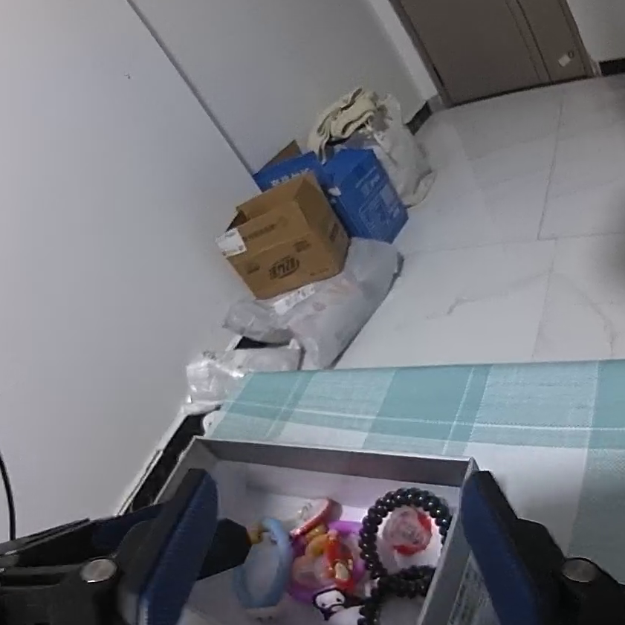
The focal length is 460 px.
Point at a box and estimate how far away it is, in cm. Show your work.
Pixel: (285, 239)
Edge pixels: (235, 270), (334, 213)
Apparent size = √((334 − 235)² + (270 − 213)²) = 114 px
Physical size ≈ 29.2 cm
Depth = focal length × physical size / apparent size = 460 × 29.2 / 114 = 117.8 cm
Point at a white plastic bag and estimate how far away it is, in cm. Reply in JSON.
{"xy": [327, 313], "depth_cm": 106.4}
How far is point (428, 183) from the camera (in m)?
1.563
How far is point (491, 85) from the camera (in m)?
1.980
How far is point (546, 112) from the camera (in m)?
1.574
